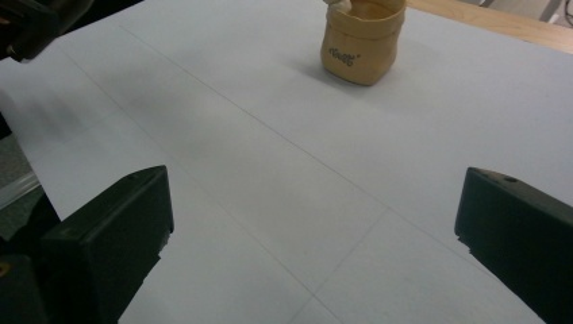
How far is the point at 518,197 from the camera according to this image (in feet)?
0.24

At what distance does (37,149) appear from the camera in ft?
1.05

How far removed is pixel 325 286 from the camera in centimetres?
20.8

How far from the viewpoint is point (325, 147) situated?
0.932 feet

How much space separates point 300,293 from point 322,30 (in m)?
0.35

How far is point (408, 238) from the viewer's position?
8.78 inches

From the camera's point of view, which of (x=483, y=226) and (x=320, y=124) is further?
(x=320, y=124)

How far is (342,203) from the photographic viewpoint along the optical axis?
247mm

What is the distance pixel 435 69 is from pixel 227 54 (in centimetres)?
26.2

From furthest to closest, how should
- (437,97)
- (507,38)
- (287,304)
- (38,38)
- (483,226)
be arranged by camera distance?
(507,38) → (437,97) → (38,38) → (287,304) → (483,226)

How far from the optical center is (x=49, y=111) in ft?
1.17

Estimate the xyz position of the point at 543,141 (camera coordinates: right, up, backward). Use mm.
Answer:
(235, 19, -265)

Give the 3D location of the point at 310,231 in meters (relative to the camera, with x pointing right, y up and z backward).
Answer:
(0.019, -0.056, -0.234)

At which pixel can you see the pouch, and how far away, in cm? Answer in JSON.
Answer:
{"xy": [361, 41], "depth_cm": 28.8}

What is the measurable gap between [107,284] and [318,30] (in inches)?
16.48

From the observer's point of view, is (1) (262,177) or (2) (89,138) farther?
(2) (89,138)

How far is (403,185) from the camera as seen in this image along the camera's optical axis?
251mm

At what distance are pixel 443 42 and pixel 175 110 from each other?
34.1cm
